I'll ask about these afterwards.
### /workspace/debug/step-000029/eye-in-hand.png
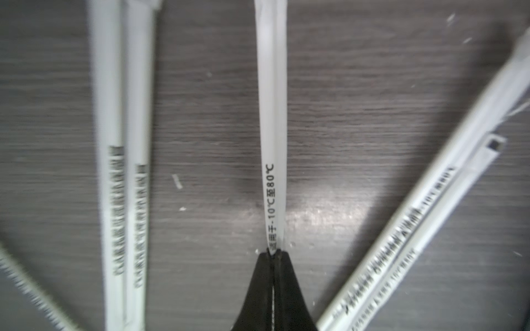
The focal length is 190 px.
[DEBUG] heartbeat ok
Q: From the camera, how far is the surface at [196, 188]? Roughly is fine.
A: 112 millimetres.
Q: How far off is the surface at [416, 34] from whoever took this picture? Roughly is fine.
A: 83 millimetres.
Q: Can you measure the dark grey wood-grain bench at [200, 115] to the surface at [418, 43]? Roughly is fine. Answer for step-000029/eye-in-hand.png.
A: 109 millimetres.
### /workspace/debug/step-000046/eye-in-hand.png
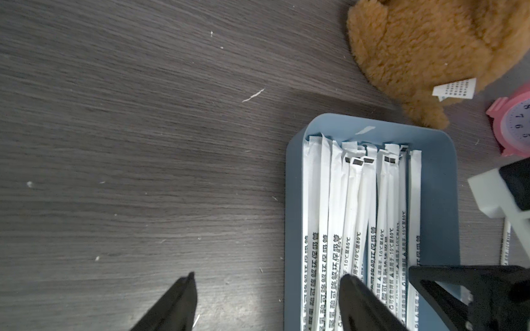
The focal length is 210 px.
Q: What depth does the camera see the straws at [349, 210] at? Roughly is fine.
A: 205 millimetres.
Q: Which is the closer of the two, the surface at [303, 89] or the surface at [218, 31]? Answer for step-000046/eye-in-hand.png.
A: The surface at [218, 31].
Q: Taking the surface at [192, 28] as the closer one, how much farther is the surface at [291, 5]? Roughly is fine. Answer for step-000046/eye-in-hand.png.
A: 37 millimetres.
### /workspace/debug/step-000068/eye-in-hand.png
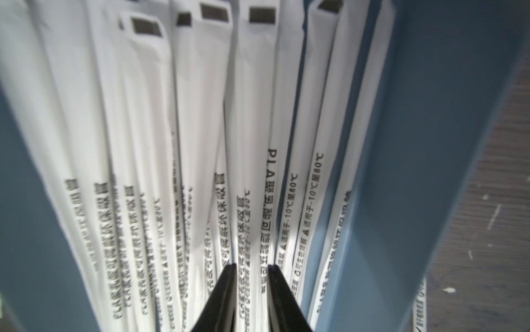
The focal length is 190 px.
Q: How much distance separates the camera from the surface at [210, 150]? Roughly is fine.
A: 87 millimetres.
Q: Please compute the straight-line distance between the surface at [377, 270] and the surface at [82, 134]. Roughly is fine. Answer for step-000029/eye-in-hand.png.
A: 192 millimetres.
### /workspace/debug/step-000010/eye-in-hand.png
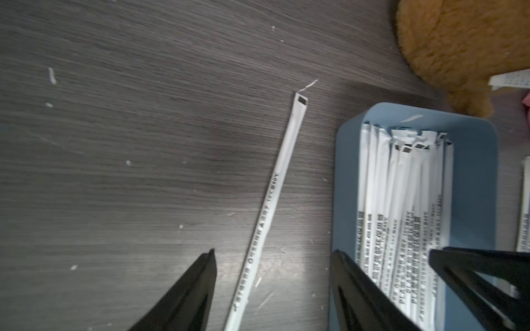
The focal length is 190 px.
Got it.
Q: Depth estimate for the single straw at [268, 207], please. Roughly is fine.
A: 164 millimetres.
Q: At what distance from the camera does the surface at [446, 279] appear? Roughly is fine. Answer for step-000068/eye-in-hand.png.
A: 123 millimetres.
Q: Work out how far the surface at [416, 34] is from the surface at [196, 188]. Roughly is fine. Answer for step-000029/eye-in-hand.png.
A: 133 millimetres.
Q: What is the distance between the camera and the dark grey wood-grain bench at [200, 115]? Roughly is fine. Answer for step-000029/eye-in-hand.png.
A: 99 millimetres.
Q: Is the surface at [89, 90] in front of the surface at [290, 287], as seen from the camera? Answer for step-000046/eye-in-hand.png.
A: Yes.
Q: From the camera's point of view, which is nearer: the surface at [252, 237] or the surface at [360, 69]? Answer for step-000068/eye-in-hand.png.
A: The surface at [360, 69].
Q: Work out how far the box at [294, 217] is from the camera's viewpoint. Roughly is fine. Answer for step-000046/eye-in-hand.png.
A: 178 millimetres.
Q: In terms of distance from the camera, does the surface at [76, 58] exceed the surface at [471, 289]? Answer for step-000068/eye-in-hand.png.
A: No.
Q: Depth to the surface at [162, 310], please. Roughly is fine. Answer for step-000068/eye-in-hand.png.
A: 122 millimetres.
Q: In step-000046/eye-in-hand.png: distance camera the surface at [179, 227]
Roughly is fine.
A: 159 millimetres.
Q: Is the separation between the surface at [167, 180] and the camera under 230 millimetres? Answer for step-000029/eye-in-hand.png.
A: Yes.
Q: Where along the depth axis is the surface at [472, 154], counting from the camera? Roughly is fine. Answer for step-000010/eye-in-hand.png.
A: 210 millimetres.
